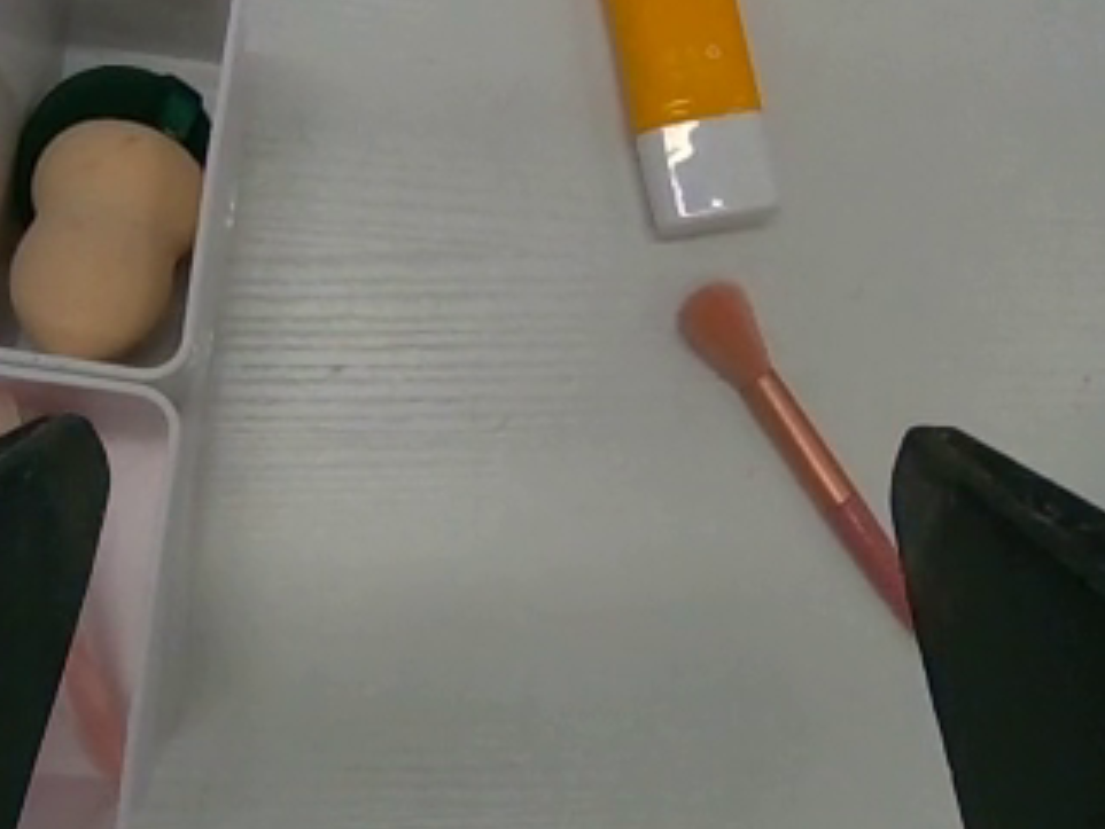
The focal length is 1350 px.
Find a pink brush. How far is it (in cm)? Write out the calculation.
Pixel: (803, 445)
Edge pixels: (696, 287), (901, 625)
Span in the image = √((901 - 696)² + (625 - 287)²) = 395 px
True span ≈ 10.6 cm
Depth = focal length × true span / span in the image = 1350 × 10.6 / 395 = 36.2 cm
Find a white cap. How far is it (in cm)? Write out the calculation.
Pixel: (707, 173)
Edge pixels: (646, 185), (768, 165)
Span in the image = √((768 - 646)² + (185 - 165)²) = 124 px
True span ≈ 3.3 cm
Depth = focal length × true span / span in the image = 1350 × 3.3 / 124 = 35.9 cm
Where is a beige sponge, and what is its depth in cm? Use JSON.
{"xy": [98, 249], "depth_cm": 27.5}
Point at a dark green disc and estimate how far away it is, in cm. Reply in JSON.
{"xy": [122, 104], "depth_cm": 30.6}
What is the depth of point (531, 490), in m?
0.347
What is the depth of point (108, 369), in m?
0.258
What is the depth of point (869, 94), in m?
0.381
